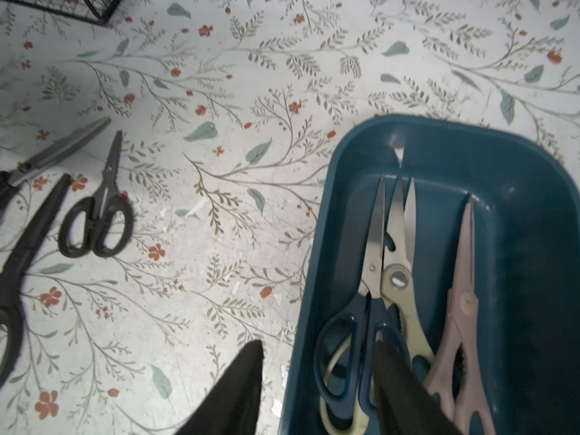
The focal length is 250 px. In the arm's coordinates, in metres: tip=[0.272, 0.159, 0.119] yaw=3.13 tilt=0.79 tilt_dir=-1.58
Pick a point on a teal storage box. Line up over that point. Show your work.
Teal storage box: at (542, 265)
Going straight down, the gripper lands at: (321, 331)
Offset right in the picture ≈ 0.153 m
Offset up in the picture ≈ 0.042 m
Picture right, in the arm's axes = (cos(yaw), sin(yaw)) = (cos(3.13), sin(3.13)) = (-1.000, 0.012)
Picture up, in the arm's axes = (-sin(yaw), cos(yaw)) = (-0.012, -1.000)
Move = offset right * picture right + offset up * picture up = 0.153 * (-1.000, 0.012) + 0.042 * (-0.012, -1.000) = (-0.154, -0.040) m
New position = tip + move = (0.272, 0.159) + (-0.154, -0.040) = (0.118, 0.119) m
Distance to move = sqrt((-0.154)^2 + (-0.040)^2) = 0.159 m
Lined up already (within 0.02 m)? 0.159 >= 0.02, so no
